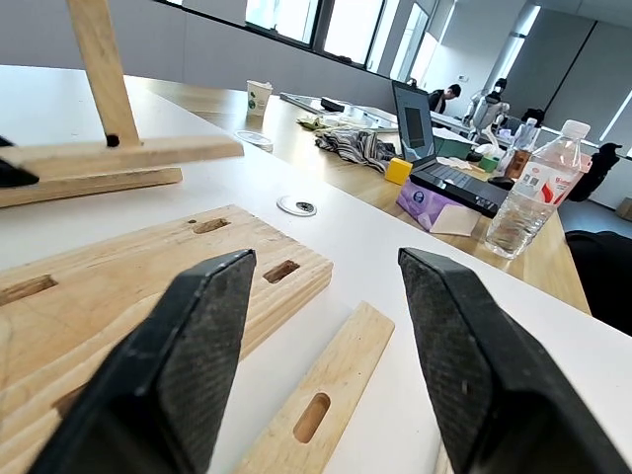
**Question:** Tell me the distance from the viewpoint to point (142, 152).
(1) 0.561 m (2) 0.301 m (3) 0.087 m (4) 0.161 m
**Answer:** (2) 0.301 m

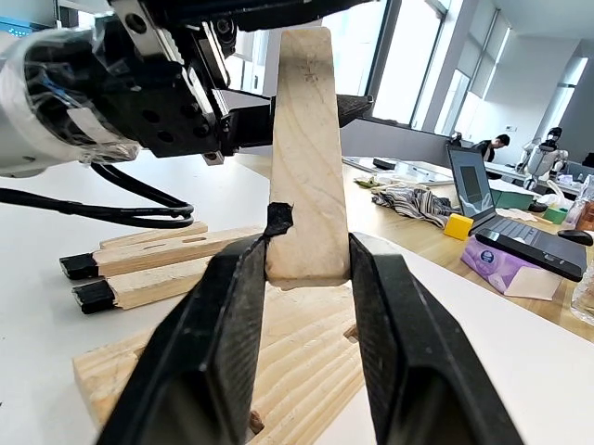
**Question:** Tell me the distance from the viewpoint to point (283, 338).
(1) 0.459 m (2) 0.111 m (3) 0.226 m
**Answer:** (3) 0.226 m

